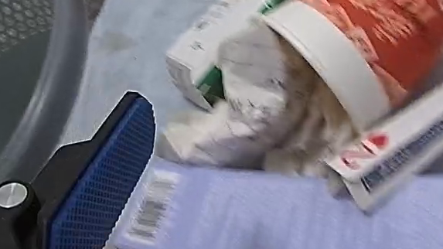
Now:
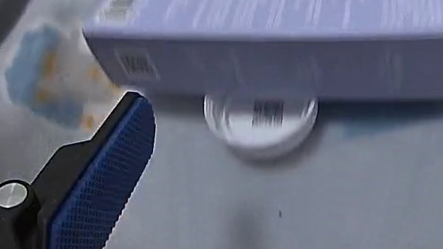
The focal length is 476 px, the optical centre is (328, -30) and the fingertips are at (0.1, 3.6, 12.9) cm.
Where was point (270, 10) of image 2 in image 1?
[289, 247]
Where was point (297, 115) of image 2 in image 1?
out of view
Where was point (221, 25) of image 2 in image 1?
out of view
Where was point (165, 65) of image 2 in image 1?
out of view
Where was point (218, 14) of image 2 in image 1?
[240, 245]
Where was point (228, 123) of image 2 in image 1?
out of view
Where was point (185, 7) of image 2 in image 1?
[209, 233]
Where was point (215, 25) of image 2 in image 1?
out of view
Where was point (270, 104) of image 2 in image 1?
out of view
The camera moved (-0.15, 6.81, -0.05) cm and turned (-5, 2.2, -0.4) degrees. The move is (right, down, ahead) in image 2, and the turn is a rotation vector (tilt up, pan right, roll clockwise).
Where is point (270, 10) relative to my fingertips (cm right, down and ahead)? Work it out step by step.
Match in image 1: (289, 247)
Lens distortion: too large to triangulate
Depth by eye ~ 14.7 cm
Right of the camera = (x - centre x) * depth / focal length = (270 - 328) * 14.7 / 476 = -1.8 cm
Down from the camera = (y - centre y) * depth / focal length = (10 - (-30)) * 14.7 / 476 = 1.2 cm
From the fingertips = (right, down, depth) - fingertips = (-1.8, 1.2, 14.7) - (0.1, 3.6, 12.9) = (-1.9, -2.4, 1.8) cm
Would the fingertips close on that exact spot? no
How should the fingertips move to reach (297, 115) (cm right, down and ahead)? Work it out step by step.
Match in image 1: out of view, so can't triangulate
Depth by eye ~ 15.7 cm
Right of the camera ~ -1.0 cm
Down from the camera ~ 5.0 cm
From the fingertips = (right, down, depth) - fingertips = (-1.0, 5.0, 15.7) - (0.1, 3.6, 12.9) = (-1.1, 1.4, 2.8) cm
Would the fingertips close on that exact spot? no
